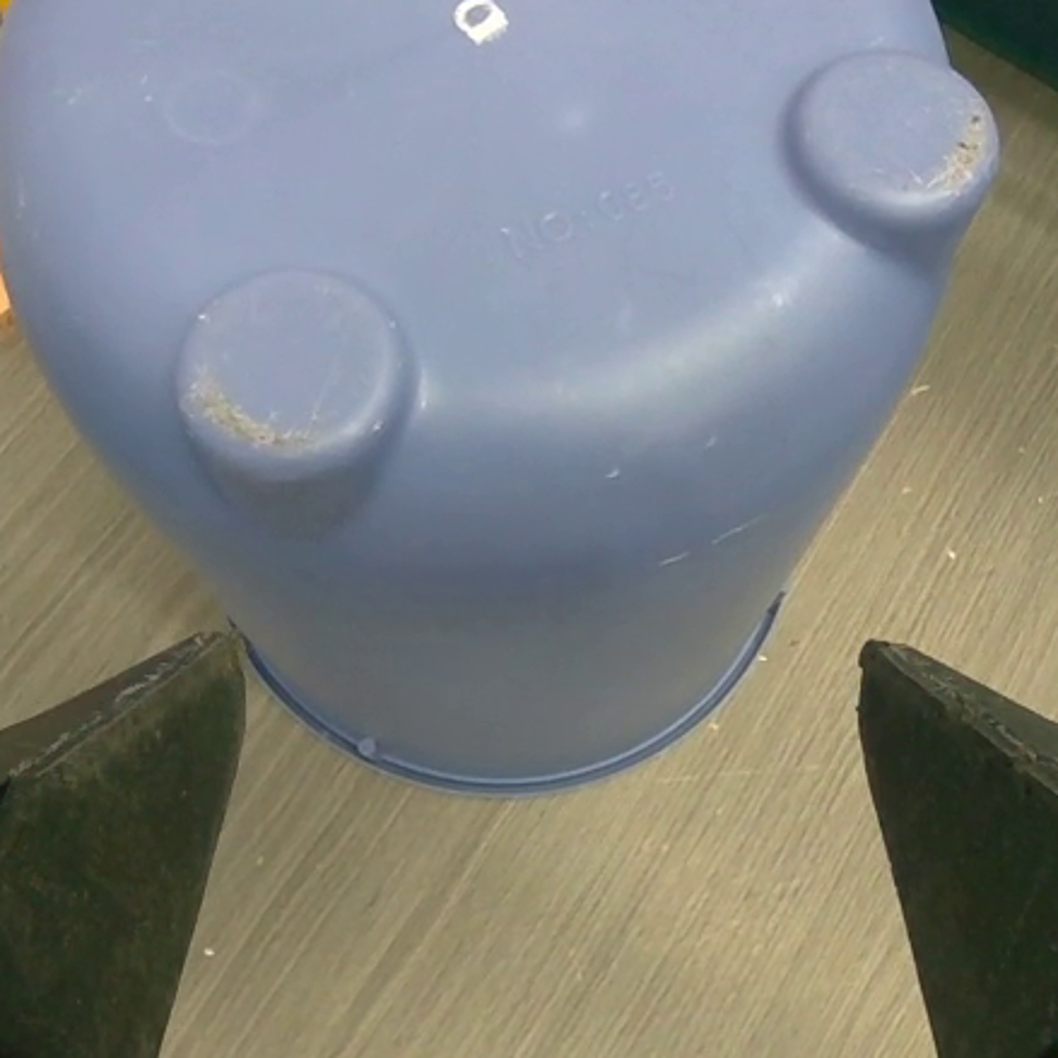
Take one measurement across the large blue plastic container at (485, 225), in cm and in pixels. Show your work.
Real span ≈ 16.0 cm
Opposite edges: (44, 371), (912, 371)
Span in the image = 912 - 44 = 868 px
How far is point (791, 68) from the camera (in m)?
0.185
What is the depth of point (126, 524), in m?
0.433
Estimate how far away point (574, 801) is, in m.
0.405
